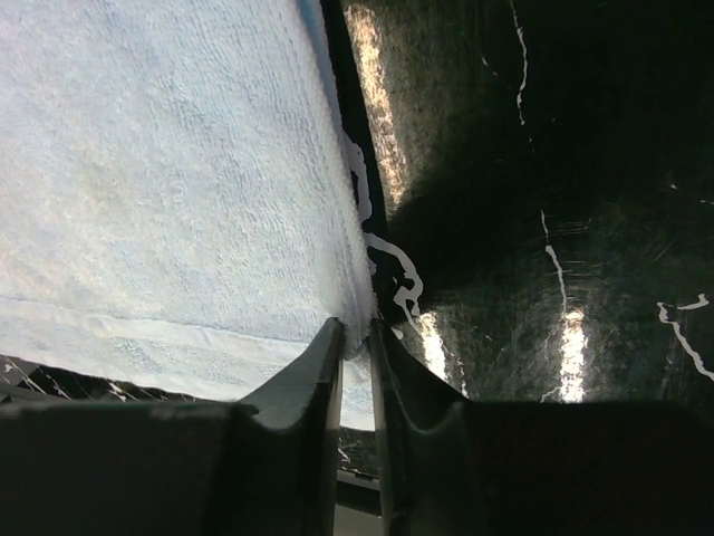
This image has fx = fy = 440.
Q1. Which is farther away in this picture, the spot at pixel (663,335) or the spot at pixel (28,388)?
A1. the spot at pixel (28,388)

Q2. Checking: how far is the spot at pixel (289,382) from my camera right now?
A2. 9.2 cm

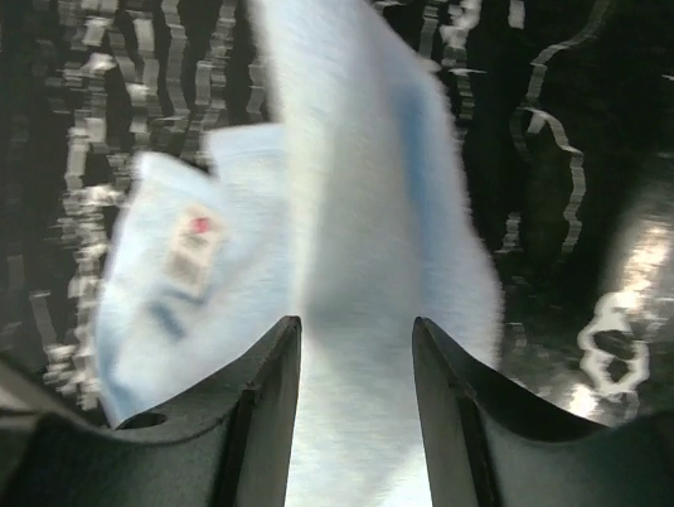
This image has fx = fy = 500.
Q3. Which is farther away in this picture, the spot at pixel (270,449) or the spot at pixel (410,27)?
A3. the spot at pixel (410,27)

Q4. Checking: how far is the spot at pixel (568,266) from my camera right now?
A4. 19.1 cm

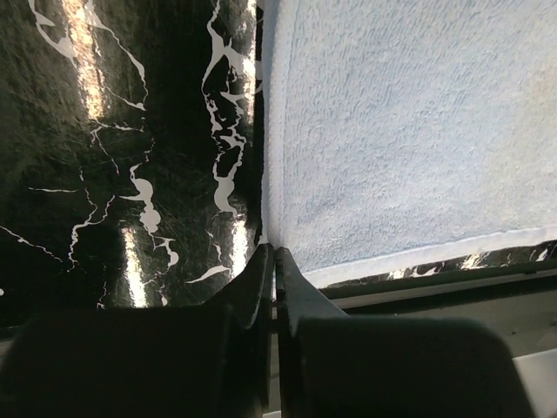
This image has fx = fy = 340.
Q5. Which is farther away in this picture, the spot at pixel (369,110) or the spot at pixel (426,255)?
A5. the spot at pixel (426,255)

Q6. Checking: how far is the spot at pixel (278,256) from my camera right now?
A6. 12.6 cm

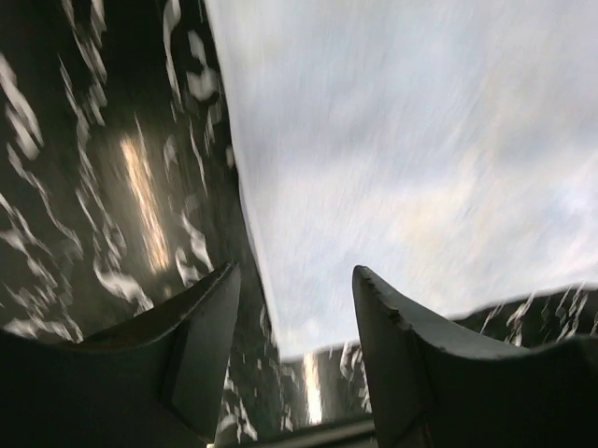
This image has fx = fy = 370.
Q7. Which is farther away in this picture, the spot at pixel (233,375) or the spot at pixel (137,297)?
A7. the spot at pixel (233,375)

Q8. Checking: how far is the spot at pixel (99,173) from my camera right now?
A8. 23.1 cm

